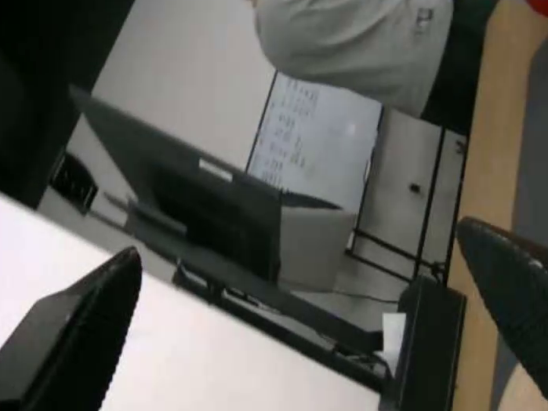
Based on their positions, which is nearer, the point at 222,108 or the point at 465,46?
the point at 465,46

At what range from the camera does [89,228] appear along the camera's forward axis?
292.2 cm

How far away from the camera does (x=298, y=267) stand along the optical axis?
6.703 ft

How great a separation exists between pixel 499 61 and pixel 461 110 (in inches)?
13.73

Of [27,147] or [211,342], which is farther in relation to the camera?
[27,147]

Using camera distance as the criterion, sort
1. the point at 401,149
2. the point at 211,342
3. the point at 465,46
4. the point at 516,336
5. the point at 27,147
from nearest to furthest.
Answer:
1. the point at 516,336
2. the point at 211,342
3. the point at 465,46
4. the point at 27,147
5. the point at 401,149

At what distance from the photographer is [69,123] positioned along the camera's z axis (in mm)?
3060

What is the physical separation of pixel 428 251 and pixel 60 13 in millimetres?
3397

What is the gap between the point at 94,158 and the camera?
10.019 ft

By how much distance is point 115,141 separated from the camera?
940 millimetres

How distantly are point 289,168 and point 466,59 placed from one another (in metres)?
1.866

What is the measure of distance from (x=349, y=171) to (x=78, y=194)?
2.098 metres

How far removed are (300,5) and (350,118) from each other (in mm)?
1913

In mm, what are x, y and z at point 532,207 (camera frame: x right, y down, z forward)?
(393, 2, 584)

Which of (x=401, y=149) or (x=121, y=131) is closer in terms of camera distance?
(x=121, y=131)

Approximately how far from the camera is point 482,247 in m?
0.107

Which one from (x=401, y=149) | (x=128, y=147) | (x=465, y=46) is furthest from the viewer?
(x=401, y=149)

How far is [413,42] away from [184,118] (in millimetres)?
2256

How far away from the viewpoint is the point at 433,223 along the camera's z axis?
127.90 inches

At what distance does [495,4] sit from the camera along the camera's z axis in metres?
1.136

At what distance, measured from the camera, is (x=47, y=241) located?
86.7 cm

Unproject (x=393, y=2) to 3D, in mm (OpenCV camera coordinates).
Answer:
(380, -482, 1217)

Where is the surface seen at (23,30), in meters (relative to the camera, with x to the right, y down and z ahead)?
(-2.044, -1.071, 3.025)
